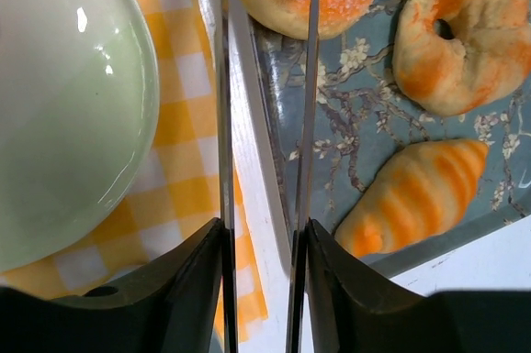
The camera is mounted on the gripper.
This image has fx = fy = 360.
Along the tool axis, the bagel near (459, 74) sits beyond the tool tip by 0.141 m.
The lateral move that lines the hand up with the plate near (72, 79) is 0.106 m left.
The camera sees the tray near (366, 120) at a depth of 0.277 m.
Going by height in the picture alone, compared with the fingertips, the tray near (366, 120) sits higher.
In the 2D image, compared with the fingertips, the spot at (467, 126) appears higher.
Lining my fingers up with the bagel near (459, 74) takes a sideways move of 0.134 m right.
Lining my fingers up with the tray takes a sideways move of 0.072 m right.
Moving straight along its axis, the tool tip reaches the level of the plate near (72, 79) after 0.084 m.
